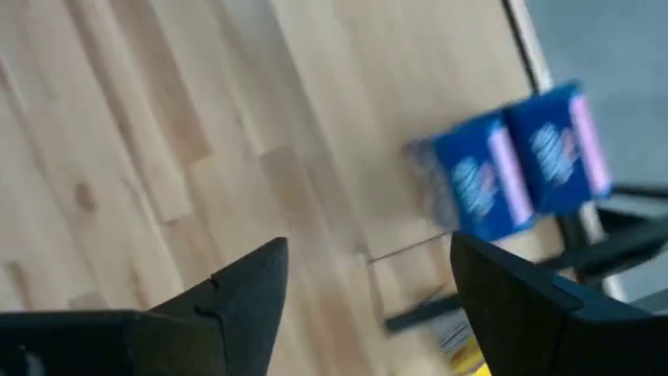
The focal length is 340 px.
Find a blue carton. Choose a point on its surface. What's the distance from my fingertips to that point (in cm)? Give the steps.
Where the fingertips would meet: at (373, 247), depth: about 10.9 cm
Blue carton: at (550, 123), depth: about 19.0 cm
Ahead = object depth - fingertip depth = 19.0 - 10.9 = 8.1 cm
Right of the fingertips: about 10.8 cm
Down from the fingertips: about -5.6 cm
Distance = sqrt(ahead^2 + right^2 + down^2) = sqrt(8.1^2 + 10.8^2 + (-5.6)^2) = 14.6 cm
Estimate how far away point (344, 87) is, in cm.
31.2
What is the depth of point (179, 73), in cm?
35.9
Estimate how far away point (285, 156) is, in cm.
36.4
